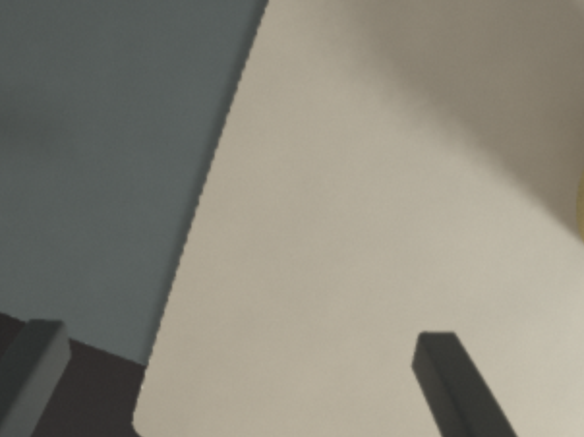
Query: What is the depth value of the point at column 472, row 354? [millimeters] Format: JSON
Result: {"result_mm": 223}
Query: Is the gap between the camera and the point at column 140, row 304 smaller than 400 mm? Format: JSON
Result: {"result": true}
Query: Can you tell how far the point at column 463, row 285 is from the camera? [millimeters] Format: JSON
Result: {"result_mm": 207}
Query: distance from camera to the point at column 138, row 203? [millimeters] Format: JSON
Result: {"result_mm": 168}
Query: What's the as-the-crow-flies distance from the point at column 138, row 203 to the point at column 472, row 354? [millimeters] Format: JSON
Result: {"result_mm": 159}
